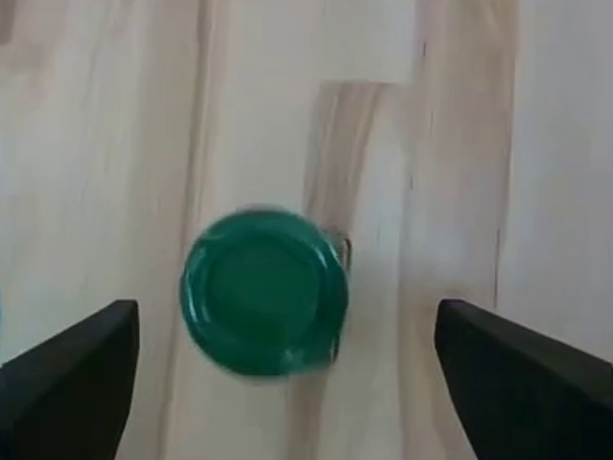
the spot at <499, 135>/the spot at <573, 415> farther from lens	the spot at <499, 135>
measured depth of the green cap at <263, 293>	14 centimetres
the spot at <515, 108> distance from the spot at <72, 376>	23 centimetres
